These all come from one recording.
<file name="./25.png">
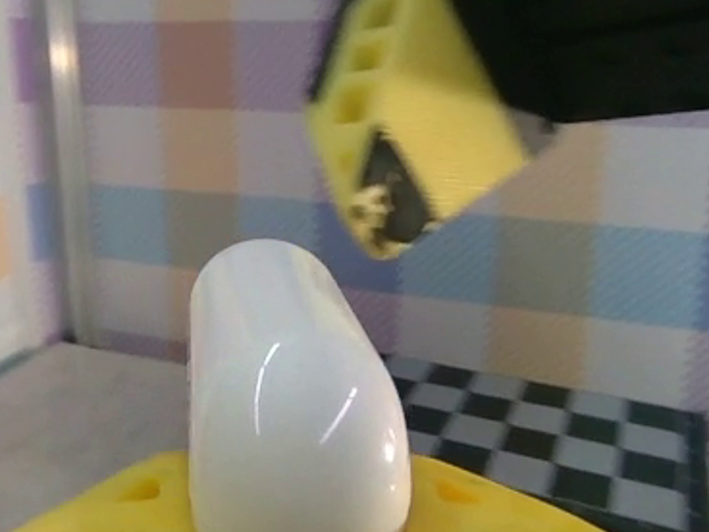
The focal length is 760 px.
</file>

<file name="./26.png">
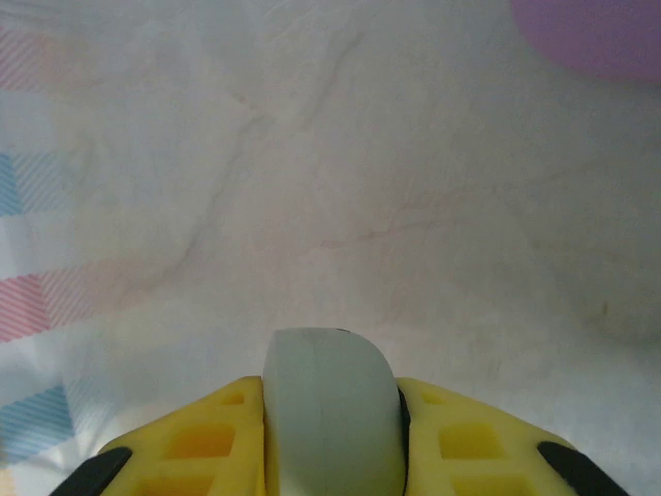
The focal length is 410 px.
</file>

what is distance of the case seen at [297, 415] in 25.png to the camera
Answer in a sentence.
The case seen at [297, 415] in 25.png sits 2.6in from the camera.
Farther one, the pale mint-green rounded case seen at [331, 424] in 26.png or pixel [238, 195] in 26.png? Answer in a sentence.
Of the two, the pale mint-green rounded case seen at [331, 424] in 26.png and pixel [238, 195] in 26.png, the farther is pixel [238, 195] in 26.png.
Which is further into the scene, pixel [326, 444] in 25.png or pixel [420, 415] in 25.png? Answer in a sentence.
Checking pixel [326, 444] in 25.png against pixel [420, 415] in 25.png, the farther from the camera turns out to be pixel [420, 415] in 25.png.
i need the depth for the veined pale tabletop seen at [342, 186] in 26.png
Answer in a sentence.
The camera is separated from the veined pale tabletop seen at [342, 186] in 26.png by 5.7in.
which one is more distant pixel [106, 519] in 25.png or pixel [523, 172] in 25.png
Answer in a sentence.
Of pixel [106, 519] in 25.png and pixel [523, 172] in 25.png, the one sitting further away is pixel [523, 172] in 25.png.
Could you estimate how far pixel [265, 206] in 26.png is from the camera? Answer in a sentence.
The scene depth at pixel [265, 206] in 26.png is 7.0in.
